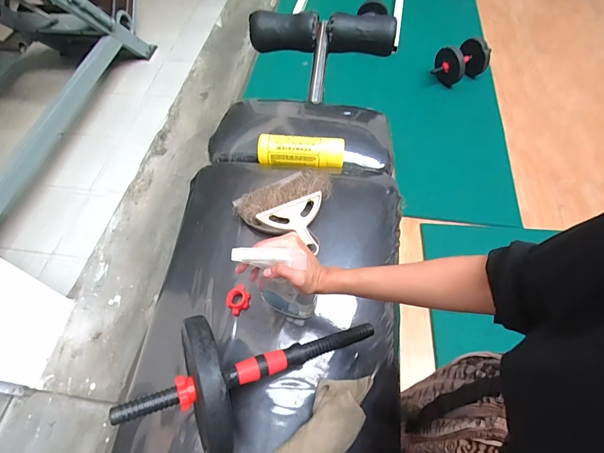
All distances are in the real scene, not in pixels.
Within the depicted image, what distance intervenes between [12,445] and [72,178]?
51.04 inches

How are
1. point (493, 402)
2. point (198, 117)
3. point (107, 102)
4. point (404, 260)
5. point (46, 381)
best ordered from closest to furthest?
1. point (493, 402)
2. point (46, 381)
3. point (404, 260)
4. point (198, 117)
5. point (107, 102)

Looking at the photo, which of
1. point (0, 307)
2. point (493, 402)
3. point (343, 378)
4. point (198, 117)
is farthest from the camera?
point (198, 117)

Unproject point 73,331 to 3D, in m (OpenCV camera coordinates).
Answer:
(-0.768, 0.353, 1.200)

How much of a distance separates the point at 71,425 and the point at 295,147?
108.5cm

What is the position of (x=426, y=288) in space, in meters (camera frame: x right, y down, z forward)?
(0.144, 0.072, 0.414)

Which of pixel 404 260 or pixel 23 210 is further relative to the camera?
pixel 23 210

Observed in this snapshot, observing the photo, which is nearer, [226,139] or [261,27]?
[226,139]

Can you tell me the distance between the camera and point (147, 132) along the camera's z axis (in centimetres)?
208.2

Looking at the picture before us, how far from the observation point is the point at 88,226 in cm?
177.8

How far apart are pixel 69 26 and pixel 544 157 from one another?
2.69m

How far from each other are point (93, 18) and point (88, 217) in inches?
43.27

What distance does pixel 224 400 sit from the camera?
0.41 m

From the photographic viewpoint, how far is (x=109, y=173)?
76.42 inches

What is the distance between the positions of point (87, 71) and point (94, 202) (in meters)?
0.91

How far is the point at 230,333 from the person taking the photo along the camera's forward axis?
626 millimetres

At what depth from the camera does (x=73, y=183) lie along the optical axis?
1.90 m

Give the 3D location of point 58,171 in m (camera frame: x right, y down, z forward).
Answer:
(-1.338, -0.305, 1.959)

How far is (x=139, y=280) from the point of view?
1310mm

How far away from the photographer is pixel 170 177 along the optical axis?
1.57 meters

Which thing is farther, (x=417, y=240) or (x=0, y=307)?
(x=417, y=240)

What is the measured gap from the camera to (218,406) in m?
0.41

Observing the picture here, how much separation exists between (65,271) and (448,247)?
63.64 inches
